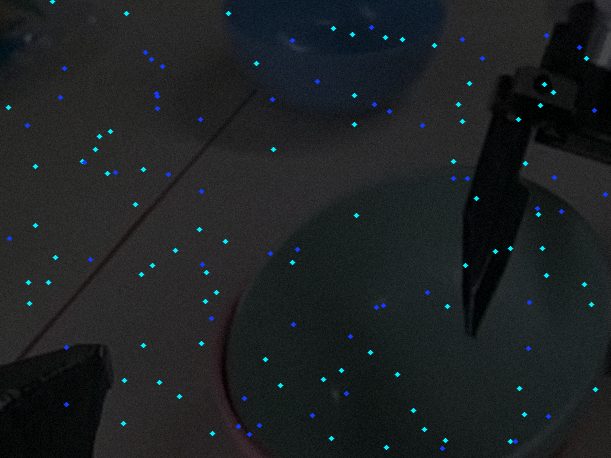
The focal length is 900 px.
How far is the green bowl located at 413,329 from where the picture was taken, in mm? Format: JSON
{"answer_mm": 325}
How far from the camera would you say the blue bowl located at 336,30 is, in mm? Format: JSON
{"answer_mm": 541}
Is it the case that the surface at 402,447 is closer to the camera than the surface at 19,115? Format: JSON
{"answer": true}
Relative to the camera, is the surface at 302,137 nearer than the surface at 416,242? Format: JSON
{"answer": false}
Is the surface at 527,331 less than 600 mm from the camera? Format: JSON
{"answer": true}
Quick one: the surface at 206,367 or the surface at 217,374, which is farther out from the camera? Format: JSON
{"answer": "surface at 206,367"}
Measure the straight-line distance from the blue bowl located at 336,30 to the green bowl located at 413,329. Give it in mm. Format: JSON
{"answer_mm": 264}
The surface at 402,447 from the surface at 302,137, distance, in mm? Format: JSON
{"answer_mm": 227}
